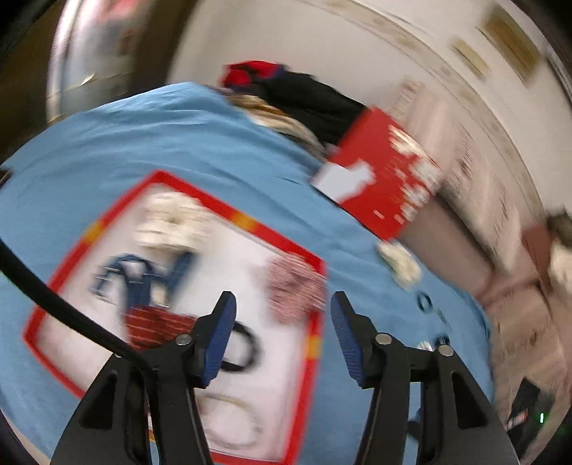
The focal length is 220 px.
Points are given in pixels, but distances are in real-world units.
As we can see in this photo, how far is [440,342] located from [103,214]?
63.8 centimetres

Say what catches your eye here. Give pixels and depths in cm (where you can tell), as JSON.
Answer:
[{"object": "black ring", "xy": [243, 347]}, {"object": "red box", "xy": [386, 179], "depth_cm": 43.5}, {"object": "light blue cloth", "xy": [179, 136], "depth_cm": 35.4}, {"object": "black cable", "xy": [64, 311]}, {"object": "pale bangle", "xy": [232, 422]}, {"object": "blue necklace", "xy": [143, 275]}]

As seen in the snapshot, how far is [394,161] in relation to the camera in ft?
1.366

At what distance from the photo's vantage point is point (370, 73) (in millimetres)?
568

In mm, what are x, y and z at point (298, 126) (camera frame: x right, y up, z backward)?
(35, 291, -517)

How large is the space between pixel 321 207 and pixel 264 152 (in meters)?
0.169

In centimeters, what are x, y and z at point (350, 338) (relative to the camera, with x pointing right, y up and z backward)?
(2.7, -4.1, -8.2)

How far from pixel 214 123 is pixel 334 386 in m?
0.516

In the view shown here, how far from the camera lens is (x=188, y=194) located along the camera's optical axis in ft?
0.863

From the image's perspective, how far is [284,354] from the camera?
8.44 inches

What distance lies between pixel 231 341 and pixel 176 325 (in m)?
0.066

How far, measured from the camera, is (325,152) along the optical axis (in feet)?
1.823

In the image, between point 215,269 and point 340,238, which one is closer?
point 215,269

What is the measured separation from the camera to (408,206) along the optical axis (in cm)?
45.0

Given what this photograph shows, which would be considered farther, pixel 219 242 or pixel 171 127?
pixel 171 127

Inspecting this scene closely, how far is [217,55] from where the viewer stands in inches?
26.44

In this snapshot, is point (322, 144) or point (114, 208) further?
point (322, 144)

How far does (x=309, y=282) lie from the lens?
248mm
